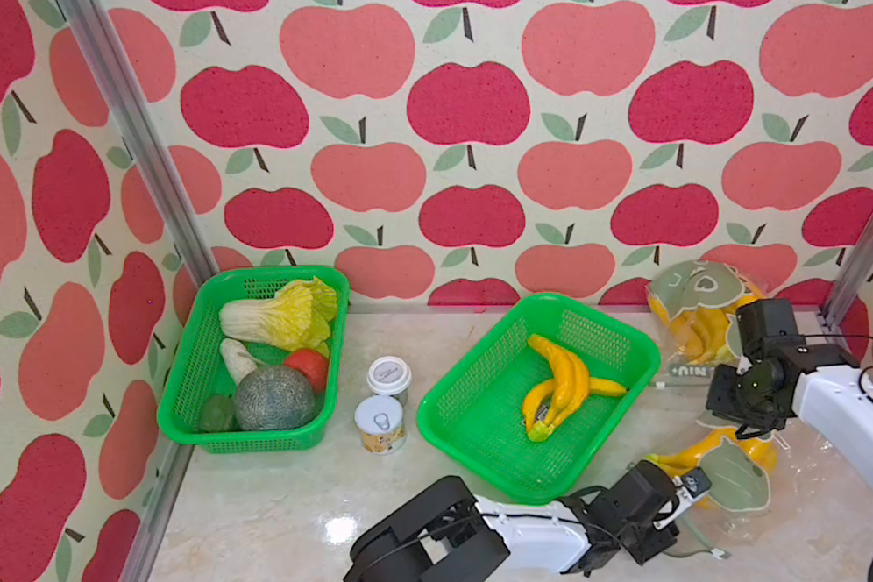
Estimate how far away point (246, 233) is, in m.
1.14
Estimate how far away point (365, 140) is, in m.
1.01
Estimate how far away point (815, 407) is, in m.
0.63
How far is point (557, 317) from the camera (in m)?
1.14
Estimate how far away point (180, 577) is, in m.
0.91
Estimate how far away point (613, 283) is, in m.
1.24
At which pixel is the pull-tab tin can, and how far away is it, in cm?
(379, 419), 100.8 cm
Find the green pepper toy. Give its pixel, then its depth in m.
(218, 413), 1.015 m
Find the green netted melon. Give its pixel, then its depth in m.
(273, 398), 0.960 m
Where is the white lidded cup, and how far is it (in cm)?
(389, 376), 104.8 cm
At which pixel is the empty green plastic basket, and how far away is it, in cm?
(476, 409), 107.7 cm
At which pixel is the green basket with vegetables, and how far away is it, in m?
(258, 358), 1.109 m
